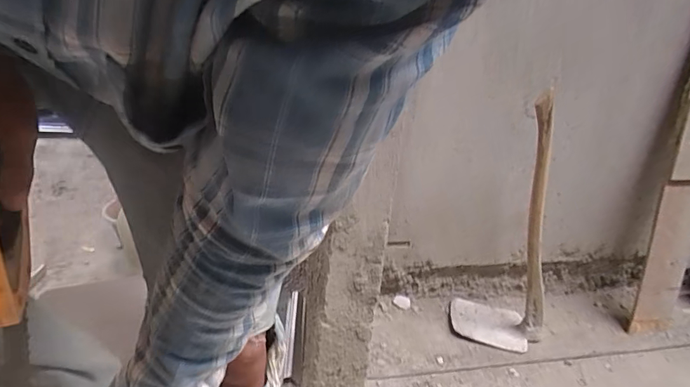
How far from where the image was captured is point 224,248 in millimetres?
289

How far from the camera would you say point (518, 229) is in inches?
49.01

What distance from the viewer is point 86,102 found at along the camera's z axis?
1.428 feet

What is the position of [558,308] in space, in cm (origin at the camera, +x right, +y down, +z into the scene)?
(71.1, 38.1, 141.0)

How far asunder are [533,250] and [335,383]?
0.63 m

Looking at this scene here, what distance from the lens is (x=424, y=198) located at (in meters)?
1.18

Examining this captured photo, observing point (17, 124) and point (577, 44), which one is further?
point (577, 44)

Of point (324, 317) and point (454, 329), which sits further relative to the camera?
point (454, 329)

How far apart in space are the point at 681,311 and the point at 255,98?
1844 mm

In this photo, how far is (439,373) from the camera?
3.714ft

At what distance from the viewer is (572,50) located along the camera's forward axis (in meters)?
1.15

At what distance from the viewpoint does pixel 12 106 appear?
0.985 feet

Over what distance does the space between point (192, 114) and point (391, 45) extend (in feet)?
0.45

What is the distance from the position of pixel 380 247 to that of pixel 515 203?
1.751 feet

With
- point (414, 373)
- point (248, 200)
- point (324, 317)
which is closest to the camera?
point (248, 200)

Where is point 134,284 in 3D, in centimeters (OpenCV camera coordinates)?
(-72.9, 31.6, 146.8)

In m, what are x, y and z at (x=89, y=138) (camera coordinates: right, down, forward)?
(-0.268, -0.058, 0.445)

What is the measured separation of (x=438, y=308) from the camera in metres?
1.36

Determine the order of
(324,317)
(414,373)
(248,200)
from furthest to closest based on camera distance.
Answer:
1. (414,373)
2. (324,317)
3. (248,200)

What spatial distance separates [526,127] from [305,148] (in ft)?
3.29

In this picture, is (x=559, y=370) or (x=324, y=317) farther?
(x=559, y=370)

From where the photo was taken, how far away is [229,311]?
12.73 inches

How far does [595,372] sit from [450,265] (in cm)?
47.7
